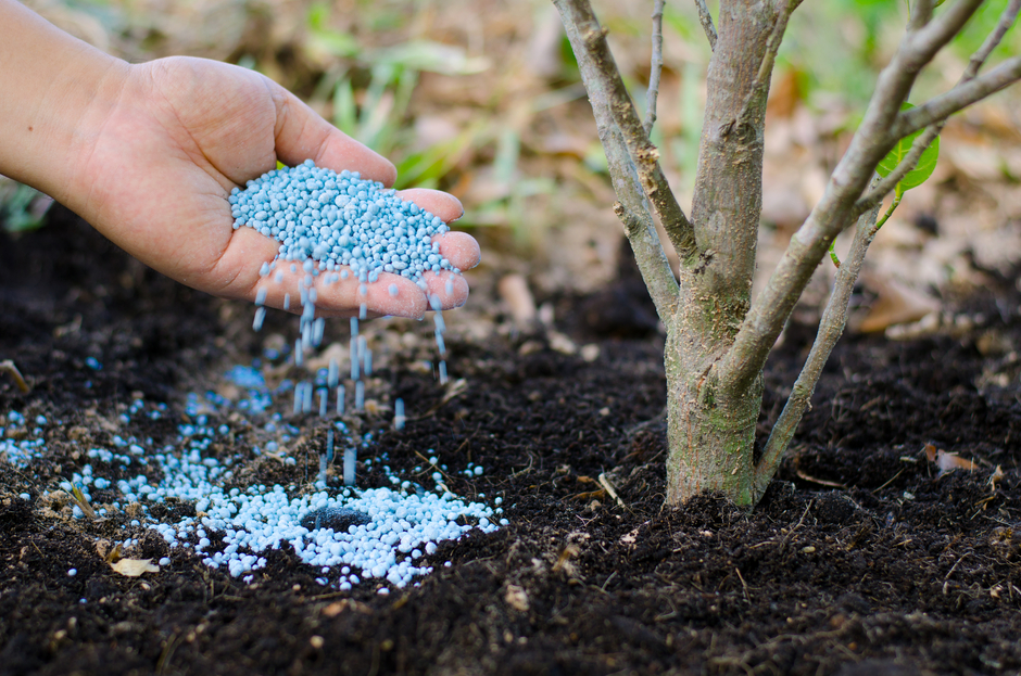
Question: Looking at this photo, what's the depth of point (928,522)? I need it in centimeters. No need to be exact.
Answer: 35 cm.

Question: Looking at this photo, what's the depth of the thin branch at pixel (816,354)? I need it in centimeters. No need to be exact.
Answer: 32 cm.

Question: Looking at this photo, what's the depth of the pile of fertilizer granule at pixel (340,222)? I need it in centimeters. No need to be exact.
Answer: 38 cm.

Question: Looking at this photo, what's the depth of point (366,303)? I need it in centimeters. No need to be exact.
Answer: 36 cm.

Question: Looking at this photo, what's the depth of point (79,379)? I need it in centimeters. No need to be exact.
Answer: 45 cm.

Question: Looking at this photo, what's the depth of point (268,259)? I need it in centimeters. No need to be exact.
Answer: 38 cm.

